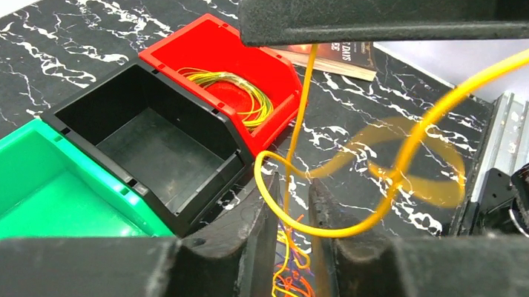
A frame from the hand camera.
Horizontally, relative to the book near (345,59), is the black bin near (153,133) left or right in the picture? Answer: left
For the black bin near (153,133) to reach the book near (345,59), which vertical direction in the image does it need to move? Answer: up
